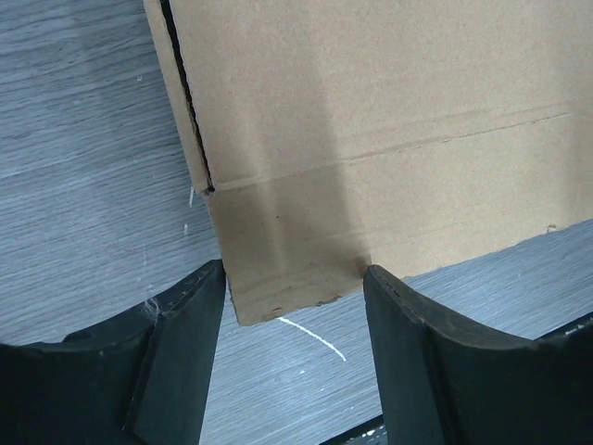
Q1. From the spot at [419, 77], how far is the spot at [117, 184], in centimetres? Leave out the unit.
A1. 14.0

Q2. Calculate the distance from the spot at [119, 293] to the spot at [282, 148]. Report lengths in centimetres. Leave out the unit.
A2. 12.0

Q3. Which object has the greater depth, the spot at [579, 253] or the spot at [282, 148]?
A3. spot at [579, 253]

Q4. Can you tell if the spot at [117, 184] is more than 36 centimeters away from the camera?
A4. no

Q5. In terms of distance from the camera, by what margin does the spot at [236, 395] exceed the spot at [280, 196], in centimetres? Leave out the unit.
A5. 9.4

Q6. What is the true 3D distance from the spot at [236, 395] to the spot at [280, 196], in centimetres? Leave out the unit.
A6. 15.4

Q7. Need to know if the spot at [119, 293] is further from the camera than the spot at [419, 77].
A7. yes

